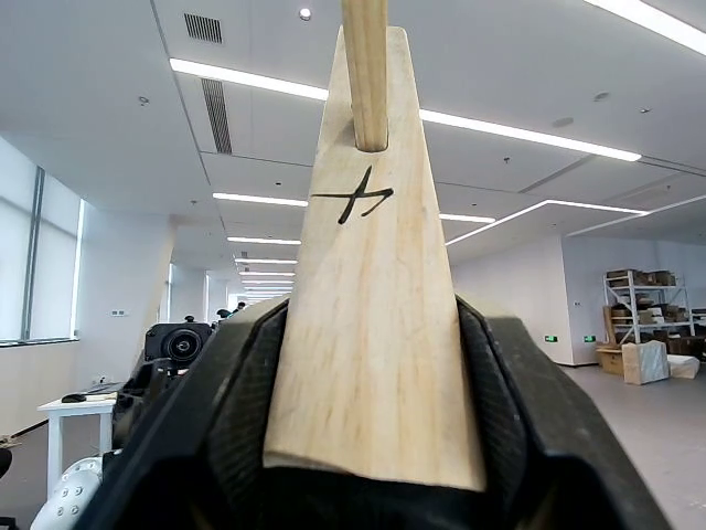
Which is nearest the camera out of the spot at pixel (107,508) and the spot at pixel (216,32)? The spot at pixel (107,508).
Which is nearest the camera out of the spot at pixel (377,113) and the spot at pixel (236,373)? The spot at pixel (236,373).
Which is nearest the camera out of the spot at pixel (450,490) and the spot at pixel (414,184)? The spot at pixel (450,490).
Please determine how far apart the spot at pixel (236,373) and the spot at pixel (377,113) are. A rough figure will do. 82 mm.
Checking: how far is the spot at pixel (372,383) from my camera right now? A rough figure will do. 71 mm.
what is distance between the spot at pixel (107,508) and the spot at pixel (414,184)
A rough figure will do. 99 mm.
